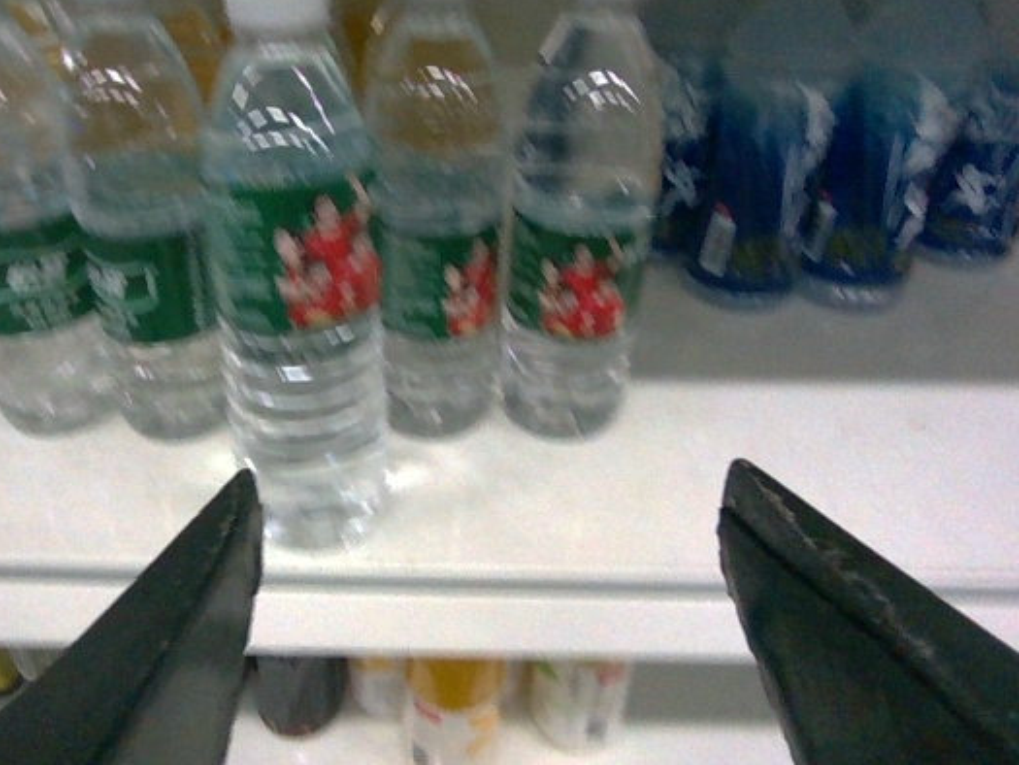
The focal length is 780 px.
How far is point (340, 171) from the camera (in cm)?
24.6
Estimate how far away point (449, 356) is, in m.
0.363
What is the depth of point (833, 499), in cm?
35.4
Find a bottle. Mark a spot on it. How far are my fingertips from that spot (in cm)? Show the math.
Where the fingertips would meet: at (479, 493), depth ~ 10.1 cm
Bottle: at (589, 148), depth ~ 31.6 cm
Forward = object depth - fingertip depth = 31.6 - 10.1 = 21.5 cm
Right of the fingertips ~ 6.4 cm
Down from the fingertips ~ -9.2 cm
Straight-line distance = sqrt(forward**2 + right**2 + down**2) = sqrt(21.5**2 + 6.4**2 + (-9.2)**2) = 24.2 cm
